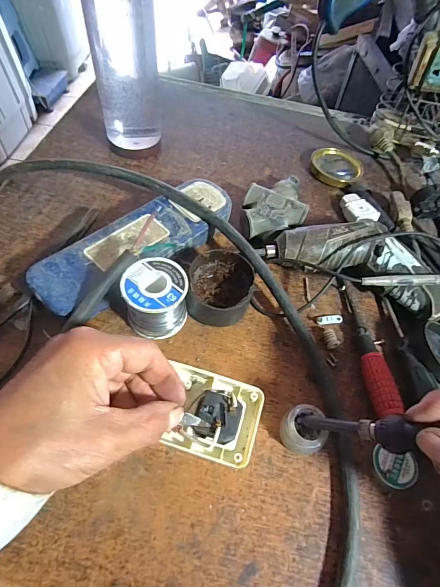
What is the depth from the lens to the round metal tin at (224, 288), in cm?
32.3
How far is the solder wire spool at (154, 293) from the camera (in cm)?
30.0
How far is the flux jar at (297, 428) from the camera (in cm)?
27.1
